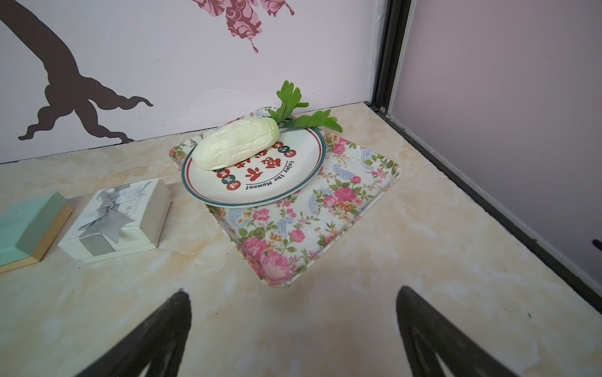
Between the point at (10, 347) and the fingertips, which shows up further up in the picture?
In the picture, the fingertips appear further up.
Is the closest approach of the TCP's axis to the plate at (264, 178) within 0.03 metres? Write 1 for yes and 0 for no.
0
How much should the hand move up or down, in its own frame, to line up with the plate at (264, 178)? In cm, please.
You'd move 3.8 centimetres down.
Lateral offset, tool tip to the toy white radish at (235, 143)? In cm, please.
8.3 centimetres left, approximately.
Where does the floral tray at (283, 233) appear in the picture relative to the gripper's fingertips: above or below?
The floral tray at (283, 233) appears above the gripper's fingertips in the picture.
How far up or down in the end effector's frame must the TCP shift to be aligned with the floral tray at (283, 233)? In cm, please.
You'd move 6.3 centimetres down.
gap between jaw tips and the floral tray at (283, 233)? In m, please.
It measures 0.137 metres.
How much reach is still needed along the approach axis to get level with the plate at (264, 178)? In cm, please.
I'd say 19.7 centimetres.
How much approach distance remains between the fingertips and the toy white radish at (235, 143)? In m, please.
The toy white radish at (235, 143): 0.222 metres.
